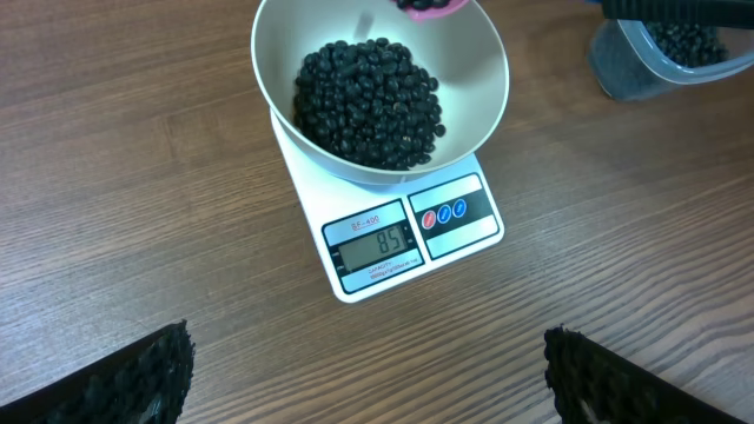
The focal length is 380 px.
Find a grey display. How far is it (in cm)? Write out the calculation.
Position in the image: (383, 243)
Edge pixels: (343, 259), (402, 236)
Size in pixels = sqrt((402 - 343)^2 + (259 - 236)^2) = 63 px
Physical size ≈ 4.9 cm
Depth = focal length * physical size / size in pixels = 380 * 4.9 / 63 = 29.6 cm
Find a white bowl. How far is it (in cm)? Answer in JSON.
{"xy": [454, 42], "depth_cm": 29.6}
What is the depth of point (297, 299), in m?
0.290
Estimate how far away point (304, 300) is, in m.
0.291
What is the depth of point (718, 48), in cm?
40.0
